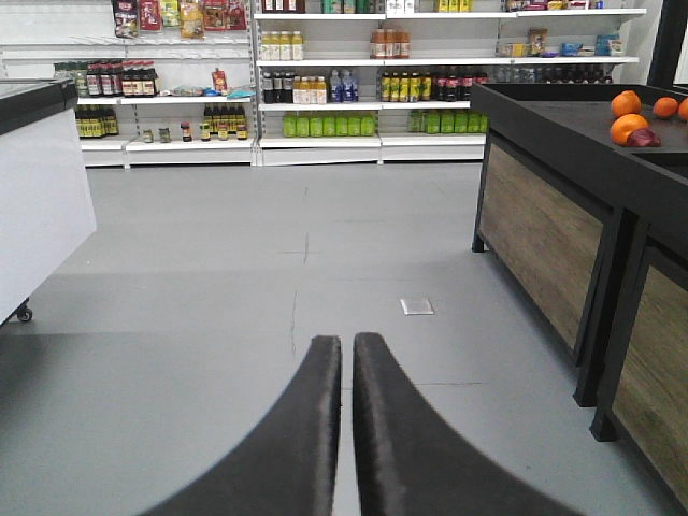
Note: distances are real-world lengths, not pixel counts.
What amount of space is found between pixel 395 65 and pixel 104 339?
2818mm

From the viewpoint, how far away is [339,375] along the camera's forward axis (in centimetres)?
11.3

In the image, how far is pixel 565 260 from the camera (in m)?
1.561

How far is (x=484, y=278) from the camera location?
223.6cm

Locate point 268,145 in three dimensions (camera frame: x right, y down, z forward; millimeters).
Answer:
(-536, -697, 3881)

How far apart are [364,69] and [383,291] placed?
96.63 inches

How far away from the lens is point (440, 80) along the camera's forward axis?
390.5 cm

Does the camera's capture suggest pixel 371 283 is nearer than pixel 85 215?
No

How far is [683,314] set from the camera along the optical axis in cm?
102.5

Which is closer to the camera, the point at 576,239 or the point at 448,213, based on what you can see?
the point at 576,239

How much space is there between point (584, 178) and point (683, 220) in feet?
1.219

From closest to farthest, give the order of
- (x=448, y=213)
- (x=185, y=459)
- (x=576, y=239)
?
1. (x=185, y=459)
2. (x=576, y=239)
3. (x=448, y=213)

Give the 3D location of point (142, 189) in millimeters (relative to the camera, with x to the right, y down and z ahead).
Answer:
(-1274, -330, 3422)

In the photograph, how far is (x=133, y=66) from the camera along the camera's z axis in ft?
12.630

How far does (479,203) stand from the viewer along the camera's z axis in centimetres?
239.5

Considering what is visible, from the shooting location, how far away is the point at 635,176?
109.4 cm

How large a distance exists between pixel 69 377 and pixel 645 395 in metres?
1.567

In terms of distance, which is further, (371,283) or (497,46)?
(497,46)

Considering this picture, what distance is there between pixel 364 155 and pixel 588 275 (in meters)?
2.657

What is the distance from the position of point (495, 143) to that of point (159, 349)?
1.490m

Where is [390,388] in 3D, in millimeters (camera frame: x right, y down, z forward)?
(8, 26, 92)

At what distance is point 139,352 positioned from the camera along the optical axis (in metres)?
1.768

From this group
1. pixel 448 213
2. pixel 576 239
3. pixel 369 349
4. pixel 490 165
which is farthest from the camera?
pixel 448 213
